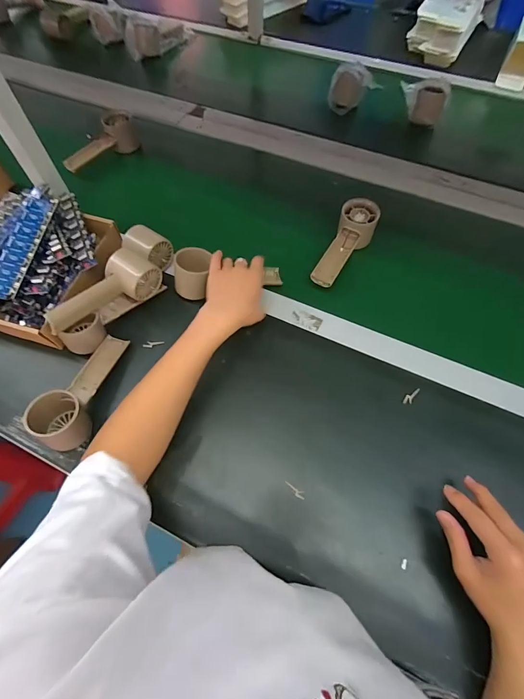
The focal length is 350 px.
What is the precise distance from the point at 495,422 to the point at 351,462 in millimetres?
184

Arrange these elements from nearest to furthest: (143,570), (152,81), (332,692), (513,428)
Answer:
(332,692), (143,570), (513,428), (152,81)

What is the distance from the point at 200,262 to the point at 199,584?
380 millimetres

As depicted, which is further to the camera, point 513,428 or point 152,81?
point 152,81

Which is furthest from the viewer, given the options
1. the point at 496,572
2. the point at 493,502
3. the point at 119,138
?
the point at 119,138

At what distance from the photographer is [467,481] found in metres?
0.375

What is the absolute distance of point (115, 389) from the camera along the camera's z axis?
468mm

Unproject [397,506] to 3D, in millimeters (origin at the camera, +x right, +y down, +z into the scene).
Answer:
(157, 182, 401)

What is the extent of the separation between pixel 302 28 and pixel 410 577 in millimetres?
1340

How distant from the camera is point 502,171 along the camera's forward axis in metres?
0.881

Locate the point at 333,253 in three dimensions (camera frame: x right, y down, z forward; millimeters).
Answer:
(107, -145, 520)

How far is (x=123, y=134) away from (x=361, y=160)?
0.470m

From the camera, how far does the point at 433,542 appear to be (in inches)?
14.93

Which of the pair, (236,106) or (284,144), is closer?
(284,144)

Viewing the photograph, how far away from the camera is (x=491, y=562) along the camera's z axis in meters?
0.307

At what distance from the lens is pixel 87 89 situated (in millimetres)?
718

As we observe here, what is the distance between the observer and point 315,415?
444mm

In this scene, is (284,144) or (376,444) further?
(284,144)

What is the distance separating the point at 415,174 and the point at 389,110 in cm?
29.7

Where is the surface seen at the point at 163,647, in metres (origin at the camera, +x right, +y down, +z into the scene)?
(-0.049, 0.149, 0.173)

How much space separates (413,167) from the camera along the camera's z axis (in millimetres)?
652

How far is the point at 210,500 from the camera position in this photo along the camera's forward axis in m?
0.404

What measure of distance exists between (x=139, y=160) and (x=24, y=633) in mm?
769
